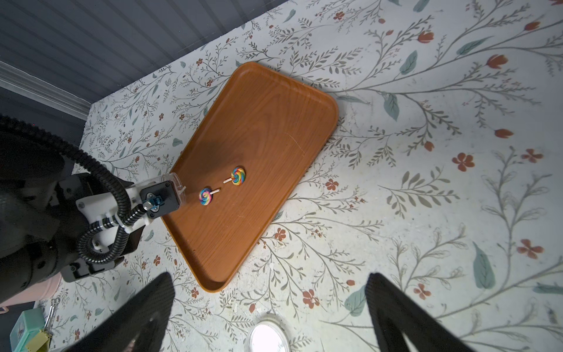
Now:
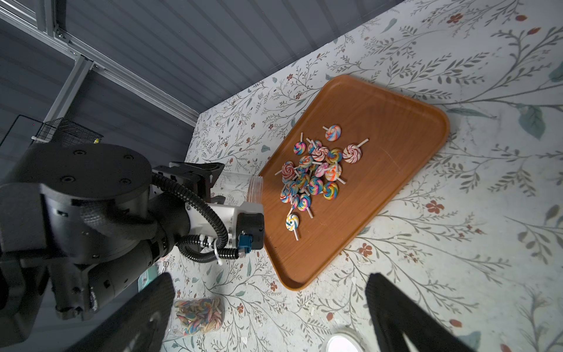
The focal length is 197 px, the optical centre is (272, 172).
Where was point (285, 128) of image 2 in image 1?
[197, 118]
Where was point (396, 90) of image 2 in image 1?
[298, 79]
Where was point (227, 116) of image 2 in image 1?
[129, 105]
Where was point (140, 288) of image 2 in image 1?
[15, 343]
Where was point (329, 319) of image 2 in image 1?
[251, 311]
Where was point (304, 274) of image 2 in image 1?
[225, 271]
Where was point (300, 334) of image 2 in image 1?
[225, 335]
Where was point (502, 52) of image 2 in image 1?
[371, 48]
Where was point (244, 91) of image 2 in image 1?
[148, 77]
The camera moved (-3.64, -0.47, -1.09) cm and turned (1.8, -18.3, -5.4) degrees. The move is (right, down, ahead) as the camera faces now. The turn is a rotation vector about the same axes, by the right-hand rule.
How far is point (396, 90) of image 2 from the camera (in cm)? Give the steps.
Match in image 1: (298, 79)
Lens distortion: small
With the camera's turn undone = (298, 79) rotated by (-1.8, 18.3, 5.4) degrees = (376, 83)
Shift in x = 376 - 396 = -20 px
Pixels from centre = 376 - 272 = 104 px
Depth = (focal length * move right - pixels from centre * move ahead) / shift = (197 * (-3.64) - 104 * (-1.09)) / (-20) = (-717.08 - (-113.36)) / (-20) = -603.72 / (-20) = 30.2 cm
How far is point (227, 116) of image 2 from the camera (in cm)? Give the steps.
Match in image 1: (129, 105)
Lens distortion: small
With the camera's turn undone = (129, 105) rotated by (-1.8, 18.3, 5.4) degrees = (215, 113)
Shift in x = 215 - 227 = -12 px
Pixels from centre = 215 - 272 = -57 px
Depth = (focal length * move right - pixels from centre * move ahead) / shift = (197 * (-3.64) - (-57) * (-1.09)) / (-12) = (-717.08 - 62.13) / (-12) = -779.21 / (-12) = 64.9 cm
